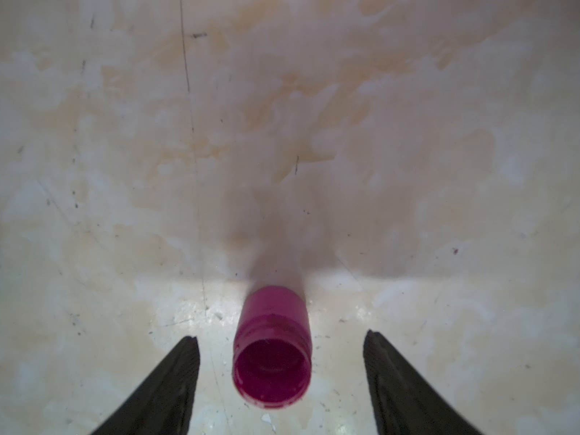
Q: In three-dimensional space, how far apart are the point at column 290, row 154 and the point at column 473, row 408 (cm)?
A: 16 centimetres
Q: What's the depth to the point at column 290, row 154 (cm)?
A: 11 centimetres
Q: How far apart, point to point, are the point at column 5, row 27 and the point at column 233, row 315 (cm)?
A: 15 centimetres
Q: At what distance from the camera does the point at column 213, row 115 appear (cm)?
A: 10 centimetres
Q: What's the depth to the point at column 5, row 27 (cm)?
A: 9 centimetres
Q: Tell me the distance from the viewpoint to the point at column 473, row 408. I need it in cm.
A: 14 centimetres
